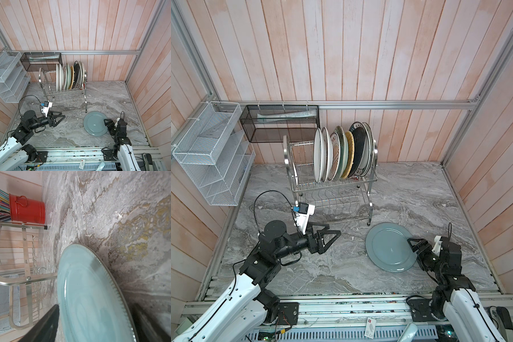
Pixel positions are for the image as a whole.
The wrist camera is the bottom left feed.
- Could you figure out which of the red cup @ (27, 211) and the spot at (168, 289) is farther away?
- The red cup @ (27, 211)
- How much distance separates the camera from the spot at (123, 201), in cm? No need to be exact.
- 9 cm
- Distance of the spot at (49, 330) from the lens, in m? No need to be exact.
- 0.07 m
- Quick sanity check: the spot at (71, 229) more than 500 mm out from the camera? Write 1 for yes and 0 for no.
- 0
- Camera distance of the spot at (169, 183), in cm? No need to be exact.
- 6 cm
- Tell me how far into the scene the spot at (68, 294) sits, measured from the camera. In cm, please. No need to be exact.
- 19 cm
